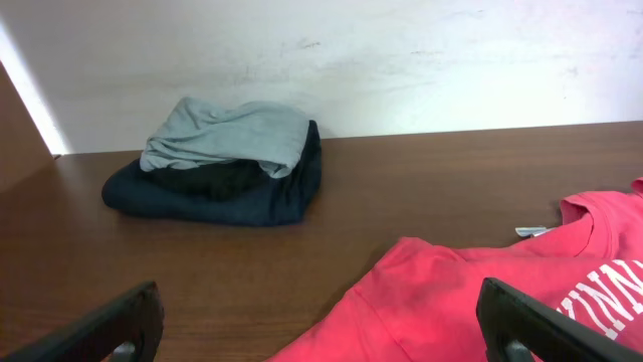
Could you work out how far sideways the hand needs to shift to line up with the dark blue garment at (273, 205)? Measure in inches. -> 2.3 inches left.
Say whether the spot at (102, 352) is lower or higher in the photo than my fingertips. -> Lower.
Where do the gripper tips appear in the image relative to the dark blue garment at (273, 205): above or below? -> Below.
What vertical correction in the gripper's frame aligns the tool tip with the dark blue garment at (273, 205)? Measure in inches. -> 5.1 inches down.
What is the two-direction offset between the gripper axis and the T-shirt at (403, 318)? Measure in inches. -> 2.6 inches right, then 5.6 inches down.
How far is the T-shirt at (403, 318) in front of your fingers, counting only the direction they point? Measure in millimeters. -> Approximately 118 millimeters.
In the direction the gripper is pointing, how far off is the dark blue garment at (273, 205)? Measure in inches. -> Approximately 10.8 inches.
